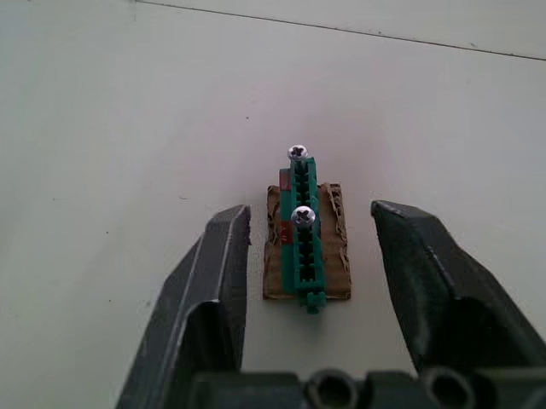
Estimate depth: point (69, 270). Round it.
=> 0.11 m
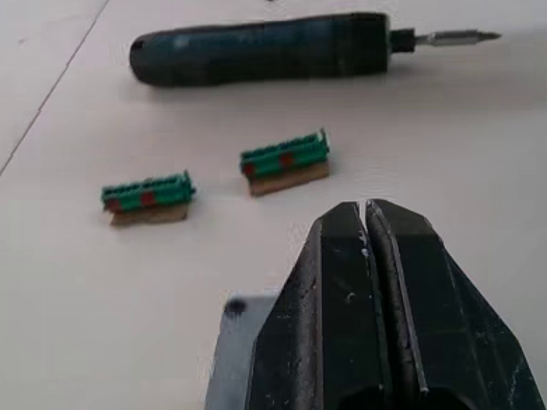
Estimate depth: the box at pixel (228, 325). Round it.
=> 0.18 m
